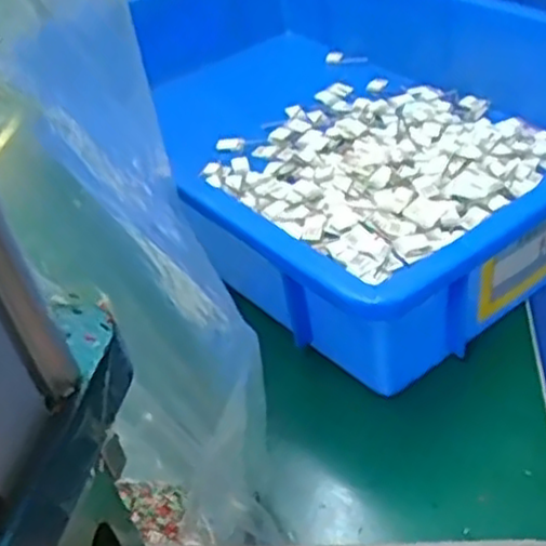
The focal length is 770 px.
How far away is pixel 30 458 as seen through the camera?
15.0 cm

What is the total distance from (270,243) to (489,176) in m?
0.188

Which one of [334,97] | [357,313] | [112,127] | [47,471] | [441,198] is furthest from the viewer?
[334,97]

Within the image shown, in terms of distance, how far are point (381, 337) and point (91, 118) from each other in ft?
0.645

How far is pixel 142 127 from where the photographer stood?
0.410 m

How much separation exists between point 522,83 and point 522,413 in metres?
0.300

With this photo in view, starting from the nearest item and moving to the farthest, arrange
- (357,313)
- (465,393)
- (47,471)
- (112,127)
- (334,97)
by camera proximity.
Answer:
(47,471), (357,313), (465,393), (112,127), (334,97)

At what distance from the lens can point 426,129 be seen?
1.783ft

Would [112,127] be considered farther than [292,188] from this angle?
No

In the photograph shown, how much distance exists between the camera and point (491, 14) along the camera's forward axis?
0.527 m

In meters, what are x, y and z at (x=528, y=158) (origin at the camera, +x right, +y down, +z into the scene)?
(0.165, -0.074, 0.497)

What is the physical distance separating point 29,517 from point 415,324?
22.9 centimetres

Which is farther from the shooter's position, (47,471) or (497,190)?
(497,190)

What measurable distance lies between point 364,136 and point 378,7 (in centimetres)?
13.5

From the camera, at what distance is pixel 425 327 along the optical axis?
0.352 m

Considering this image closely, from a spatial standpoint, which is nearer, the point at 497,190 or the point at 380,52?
the point at 497,190

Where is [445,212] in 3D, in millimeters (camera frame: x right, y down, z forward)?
(104, -36, 463)

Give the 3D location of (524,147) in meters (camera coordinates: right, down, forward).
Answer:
(0.164, -0.082, 0.503)

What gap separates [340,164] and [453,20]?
0.144m

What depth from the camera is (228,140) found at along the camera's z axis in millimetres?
582

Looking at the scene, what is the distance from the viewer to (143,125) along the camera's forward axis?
410 millimetres

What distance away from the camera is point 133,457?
359mm

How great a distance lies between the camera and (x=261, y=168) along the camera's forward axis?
55.0 cm
